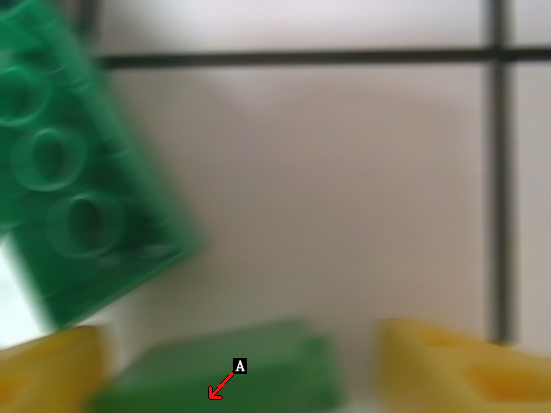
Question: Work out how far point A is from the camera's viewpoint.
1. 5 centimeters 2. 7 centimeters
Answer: 2. 7 centimeters

